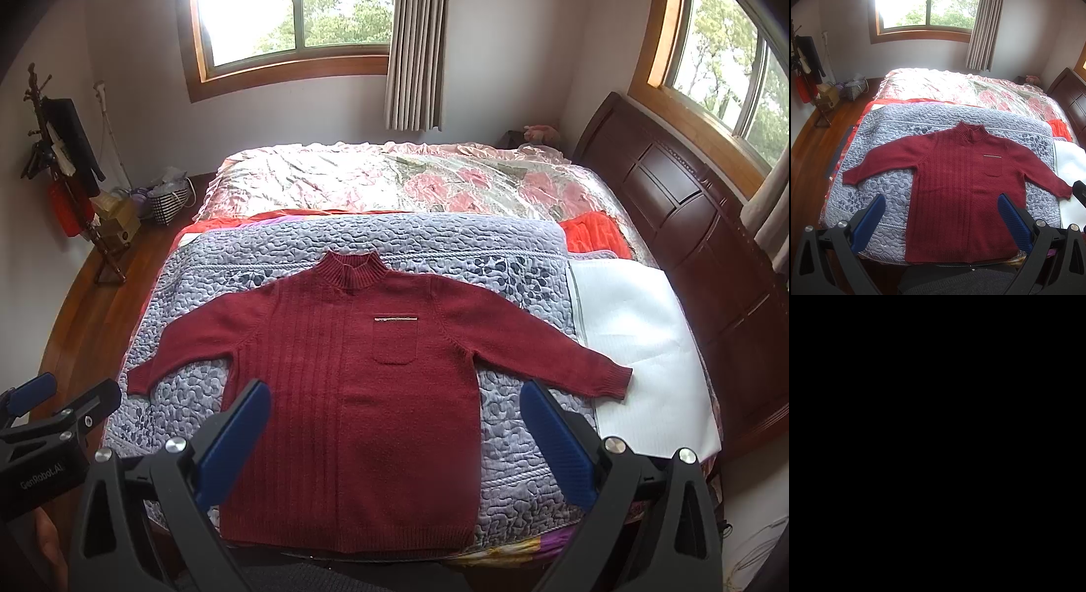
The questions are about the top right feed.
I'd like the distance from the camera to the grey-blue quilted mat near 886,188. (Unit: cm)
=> 47.3 centimeters
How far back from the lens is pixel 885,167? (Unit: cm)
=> 52.6 centimeters
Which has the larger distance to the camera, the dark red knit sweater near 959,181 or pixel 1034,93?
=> Pixel 1034,93
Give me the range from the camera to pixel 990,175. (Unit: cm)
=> 53.8 centimeters
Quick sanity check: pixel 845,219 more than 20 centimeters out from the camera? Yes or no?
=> Yes
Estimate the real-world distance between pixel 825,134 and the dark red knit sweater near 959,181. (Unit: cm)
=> 197.6 centimeters
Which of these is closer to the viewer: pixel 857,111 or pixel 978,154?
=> Pixel 978,154
